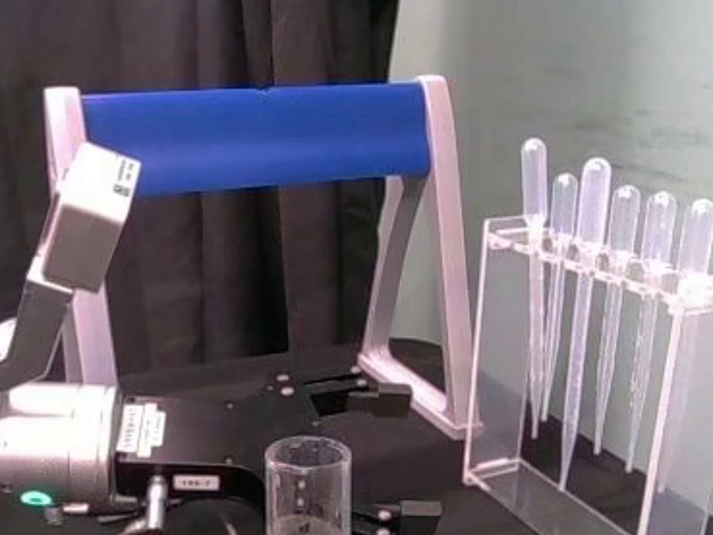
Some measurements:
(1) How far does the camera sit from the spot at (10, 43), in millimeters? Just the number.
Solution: 983
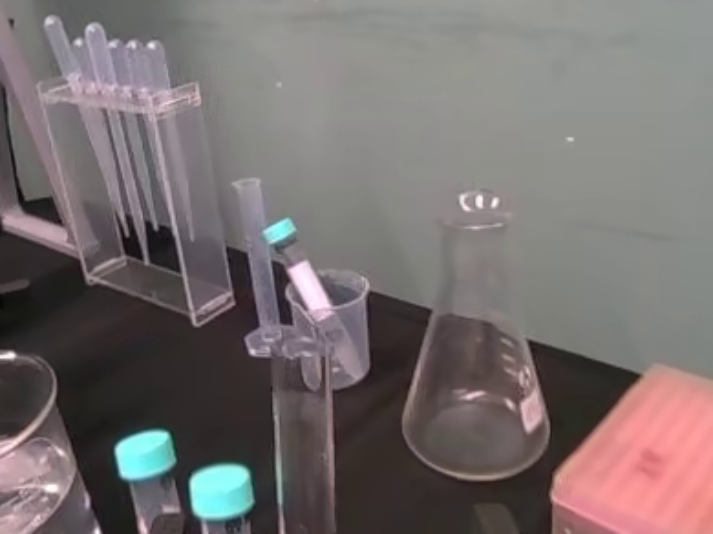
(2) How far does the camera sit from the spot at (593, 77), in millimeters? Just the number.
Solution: 693
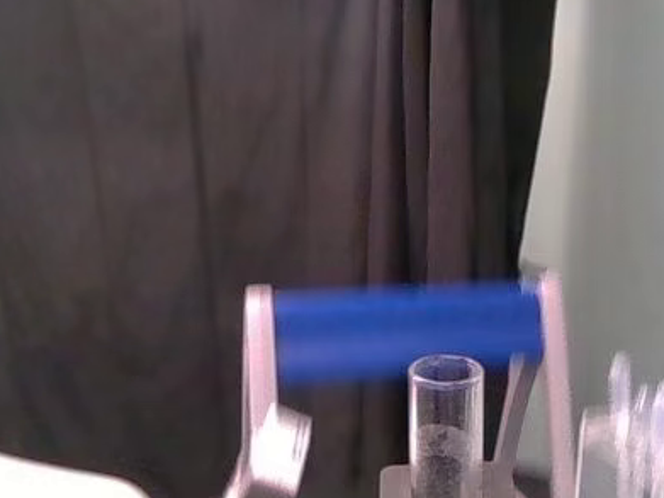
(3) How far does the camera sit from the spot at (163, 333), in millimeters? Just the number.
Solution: 1113
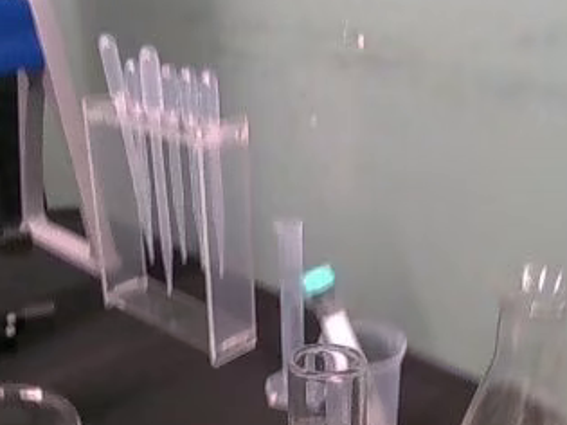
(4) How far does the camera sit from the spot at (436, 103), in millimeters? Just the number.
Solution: 799
